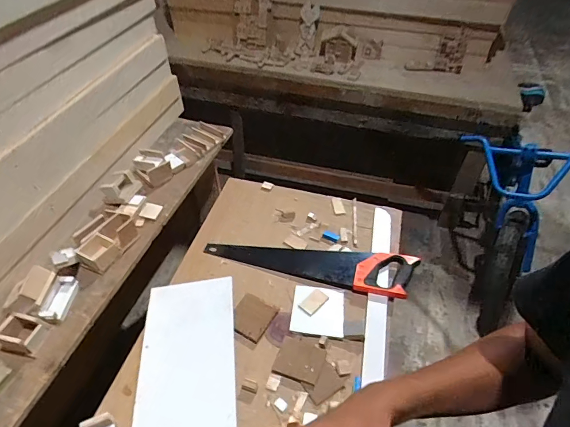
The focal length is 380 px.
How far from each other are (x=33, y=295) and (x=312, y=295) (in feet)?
1.993

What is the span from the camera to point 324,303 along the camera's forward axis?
2.764 feet

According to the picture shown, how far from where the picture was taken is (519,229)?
1.379 m

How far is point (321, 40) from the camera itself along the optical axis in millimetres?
1938

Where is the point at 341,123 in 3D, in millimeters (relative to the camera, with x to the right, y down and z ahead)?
(258, -413, 1755)

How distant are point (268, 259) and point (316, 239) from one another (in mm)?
137

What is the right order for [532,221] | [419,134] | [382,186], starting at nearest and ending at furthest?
[532,221]
[419,134]
[382,186]

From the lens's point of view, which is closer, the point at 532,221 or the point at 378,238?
the point at 378,238

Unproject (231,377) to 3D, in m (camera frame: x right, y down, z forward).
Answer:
(-0.106, 0.324, 0.753)

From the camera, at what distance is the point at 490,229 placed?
2.008 m

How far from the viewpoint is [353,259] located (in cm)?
91.9

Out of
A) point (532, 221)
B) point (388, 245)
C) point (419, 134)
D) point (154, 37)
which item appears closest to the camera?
point (388, 245)

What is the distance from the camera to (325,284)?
0.883 m

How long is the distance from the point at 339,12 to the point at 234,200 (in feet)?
4.480

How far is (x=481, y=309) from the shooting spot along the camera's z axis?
5.782 feet

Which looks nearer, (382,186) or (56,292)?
(56,292)

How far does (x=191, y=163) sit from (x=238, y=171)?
1.111 metres

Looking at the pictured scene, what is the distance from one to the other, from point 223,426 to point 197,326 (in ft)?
0.669

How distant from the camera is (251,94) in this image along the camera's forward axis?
1823 mm

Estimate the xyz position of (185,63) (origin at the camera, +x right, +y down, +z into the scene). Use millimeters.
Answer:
(-473, -713, 1812)

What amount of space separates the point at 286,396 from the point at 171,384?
0.760 feet

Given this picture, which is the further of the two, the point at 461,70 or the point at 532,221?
the point at 461,70

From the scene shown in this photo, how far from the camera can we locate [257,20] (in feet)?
6.653
